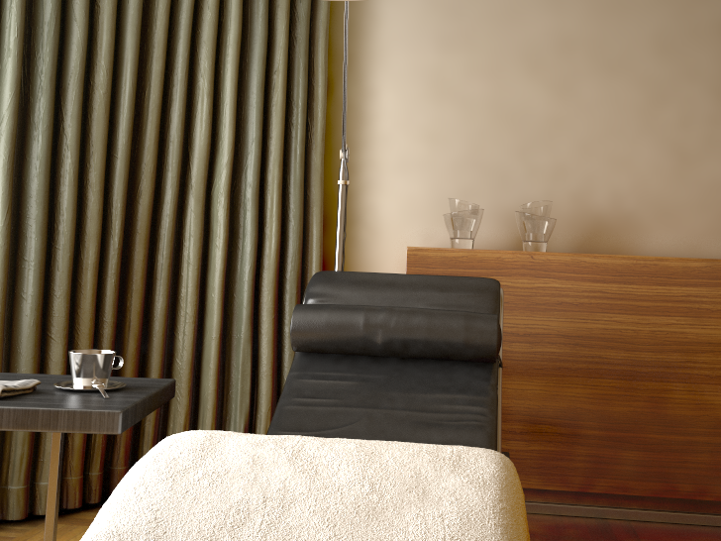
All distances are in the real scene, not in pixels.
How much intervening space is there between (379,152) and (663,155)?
1.14 m

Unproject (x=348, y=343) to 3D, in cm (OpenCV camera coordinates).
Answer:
(-3, 19, 237)

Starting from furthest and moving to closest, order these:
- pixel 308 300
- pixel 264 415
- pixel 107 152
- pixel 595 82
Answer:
pixel 595 82 → pixel 264 415 → pixel 107 152 → pixel 308 300

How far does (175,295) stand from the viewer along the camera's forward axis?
315cm

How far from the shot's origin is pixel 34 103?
2.74 meters

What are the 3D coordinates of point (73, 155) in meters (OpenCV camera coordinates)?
(-0.91, -0.37, 2.80)

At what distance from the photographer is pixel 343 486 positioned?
4.33ft

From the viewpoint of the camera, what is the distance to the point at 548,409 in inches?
119

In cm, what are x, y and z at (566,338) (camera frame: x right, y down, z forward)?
(72, 23, 302)

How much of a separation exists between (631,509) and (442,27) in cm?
198

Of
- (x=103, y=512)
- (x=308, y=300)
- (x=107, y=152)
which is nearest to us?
(x=103, y=512)

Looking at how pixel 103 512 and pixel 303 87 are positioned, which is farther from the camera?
pixel 303 87

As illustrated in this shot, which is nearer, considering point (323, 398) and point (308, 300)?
point (323, 398)

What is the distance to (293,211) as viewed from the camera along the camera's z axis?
3.30 metres

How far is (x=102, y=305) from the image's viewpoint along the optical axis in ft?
9.62

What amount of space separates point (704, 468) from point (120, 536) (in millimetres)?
2298

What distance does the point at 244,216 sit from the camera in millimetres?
3216

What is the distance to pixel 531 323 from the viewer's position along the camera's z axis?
9.98 ft

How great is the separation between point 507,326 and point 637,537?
785mm

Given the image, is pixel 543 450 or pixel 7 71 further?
pixel 543 450

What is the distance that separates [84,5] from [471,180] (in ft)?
5.23

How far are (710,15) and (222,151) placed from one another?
6.58 feet

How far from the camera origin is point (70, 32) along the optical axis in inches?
110
